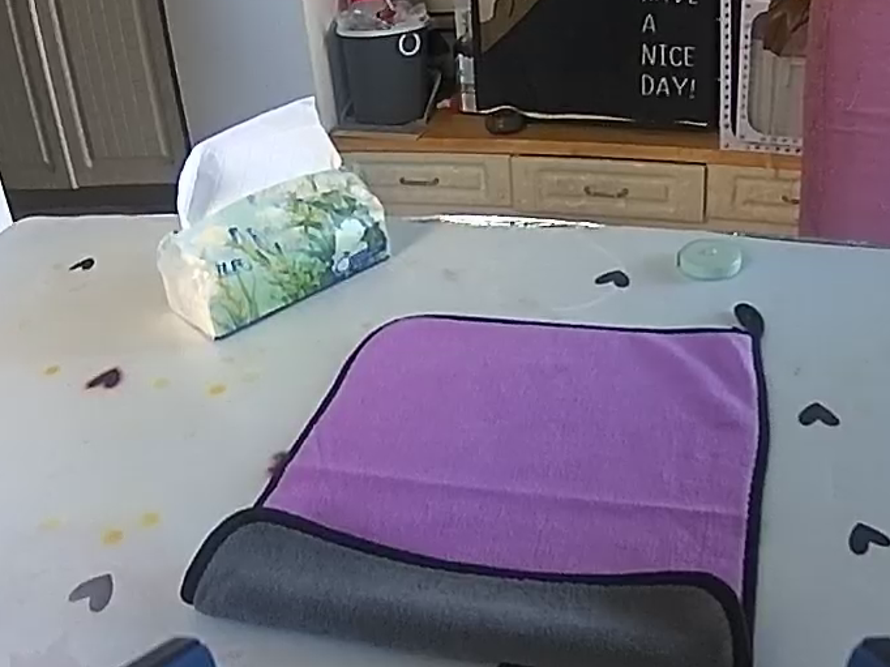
> To reach where the grey underside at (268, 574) sits, must the tissue pack move closer to the camera or farther from the camera?
closer
> To get to the tissue pack, what vertical direction in the photo does the grey underside need to move in?
up
> camera fixed. does the grey underside move left or right to get centred horizontally?
right
